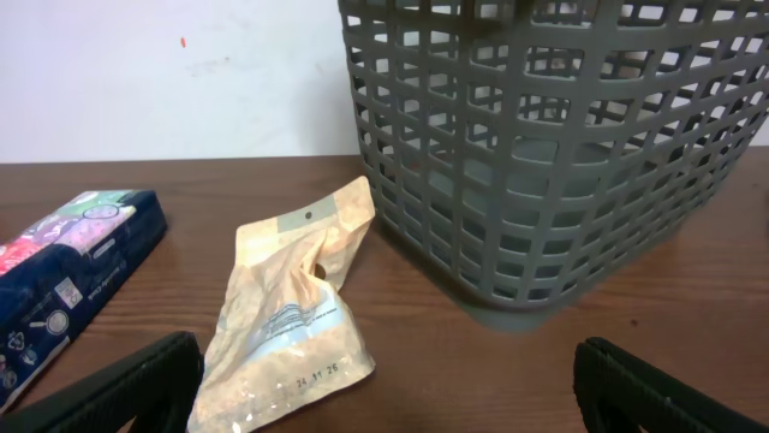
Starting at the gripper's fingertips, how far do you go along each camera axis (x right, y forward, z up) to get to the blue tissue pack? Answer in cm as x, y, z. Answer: (-24.8, 20.8, 0.0)
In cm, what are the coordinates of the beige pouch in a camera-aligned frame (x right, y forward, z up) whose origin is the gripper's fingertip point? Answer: (-6.2, 14.8, -5.2)
